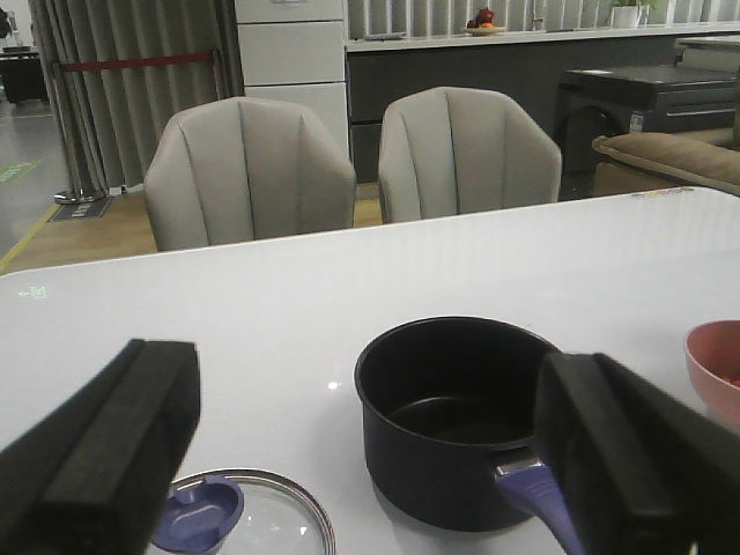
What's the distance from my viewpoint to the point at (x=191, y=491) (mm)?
384 mm
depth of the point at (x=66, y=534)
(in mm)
74 mm
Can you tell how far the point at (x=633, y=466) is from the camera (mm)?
85 mm
